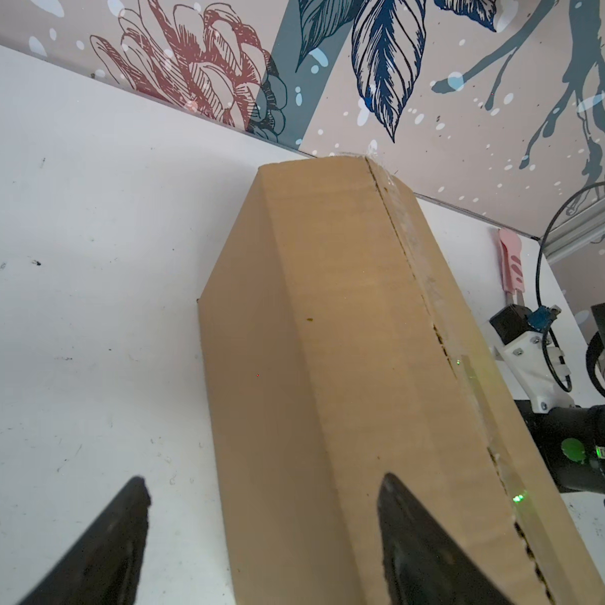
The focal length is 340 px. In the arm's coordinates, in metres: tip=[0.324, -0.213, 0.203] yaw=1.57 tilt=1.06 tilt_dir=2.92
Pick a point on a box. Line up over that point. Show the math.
Box: at (355, 385)
Going straight down, the gripper lands at: (158, 509)
Error right in the picture ~ 0.056 m
Error up in the picture ~ 0.041 m
Picture right, in the arm's axes = (cos(yaw), sin(yaw)) = (cos(1.57), sin(1.57)) = (0.001, 1.000)
Picture up, in the arm's axes = (-sin(yaw), cos(yaw)) = (-1.000, 0.001)
Move = error right * picture right + error up * picture up = 0.056 * (0.001, 1.000) + 0.041 * (-1.000, 0.001) = (-0.041, 0.056) m
Target = tip + move = (0.324, -0.213) + (-0.041, 0.056) = (0.283, -0.157) m
Distance to move = sqrt((-0.041)**2 + 0.056**2) = 0.069 m
Lined up before moving (within 0.02 m)? 0.069 >= 0.02, so no
